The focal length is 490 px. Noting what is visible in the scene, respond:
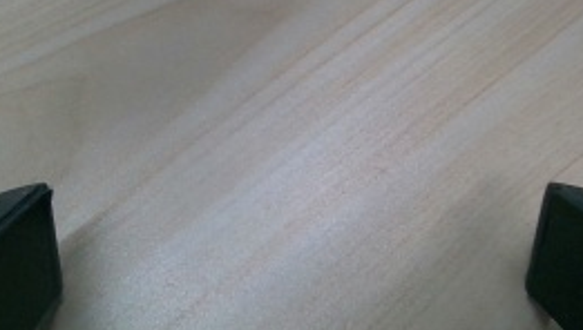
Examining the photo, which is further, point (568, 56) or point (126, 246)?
point (568, 56)

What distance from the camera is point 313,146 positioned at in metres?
0.115

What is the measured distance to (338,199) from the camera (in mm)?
109

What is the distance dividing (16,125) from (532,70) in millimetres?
130

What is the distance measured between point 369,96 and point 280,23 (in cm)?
3.2

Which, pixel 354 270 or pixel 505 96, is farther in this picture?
pixel 505 96

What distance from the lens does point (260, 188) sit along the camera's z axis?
0.356ft

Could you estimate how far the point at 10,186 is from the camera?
10.3 centimetres

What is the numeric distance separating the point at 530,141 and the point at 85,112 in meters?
0.106

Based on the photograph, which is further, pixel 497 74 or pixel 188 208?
pixel 497 74

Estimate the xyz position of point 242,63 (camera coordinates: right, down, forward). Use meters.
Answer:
(-0.013, -0.026, 0.123)

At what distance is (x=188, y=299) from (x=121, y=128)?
4.4 centimetres

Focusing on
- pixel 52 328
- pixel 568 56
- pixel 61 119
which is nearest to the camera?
pixel 52 328

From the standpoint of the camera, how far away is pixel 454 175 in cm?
11.4

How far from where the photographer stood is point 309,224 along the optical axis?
10.6cm

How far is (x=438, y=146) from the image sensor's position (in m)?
0.118

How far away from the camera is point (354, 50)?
0.128 meters

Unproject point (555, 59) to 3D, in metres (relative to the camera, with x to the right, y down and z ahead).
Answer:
(0.068, -0.028, 0.133)

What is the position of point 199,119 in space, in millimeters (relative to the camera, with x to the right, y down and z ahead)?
(-22, -11, 115)

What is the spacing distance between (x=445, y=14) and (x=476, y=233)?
63mm

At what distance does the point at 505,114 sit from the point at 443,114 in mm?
15

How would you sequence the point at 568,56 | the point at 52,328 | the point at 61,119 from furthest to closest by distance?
the point at 568,56, the point at 61,119, the point at 52,328

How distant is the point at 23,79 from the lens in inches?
4.55
